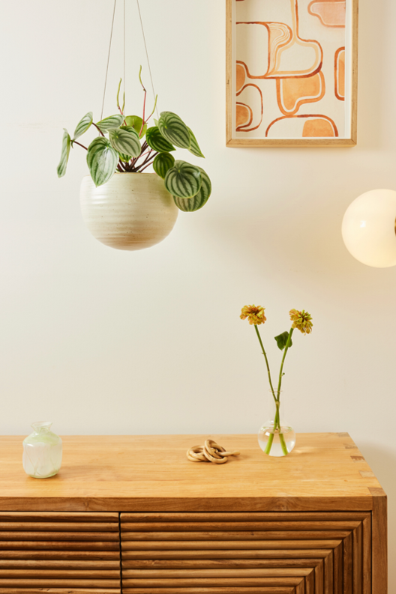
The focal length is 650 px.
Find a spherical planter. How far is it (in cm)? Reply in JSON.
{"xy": [128, 210], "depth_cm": 125.8}
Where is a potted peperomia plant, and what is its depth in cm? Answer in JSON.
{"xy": [126, 180], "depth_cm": 125.9}
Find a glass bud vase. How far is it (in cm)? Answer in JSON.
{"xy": [277, 431], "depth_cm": 132.9}
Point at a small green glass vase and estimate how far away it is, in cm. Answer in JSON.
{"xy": [42, 452], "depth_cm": 124.1}
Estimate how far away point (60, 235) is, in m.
1.51
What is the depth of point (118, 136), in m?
1.17
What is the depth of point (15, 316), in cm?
153.0
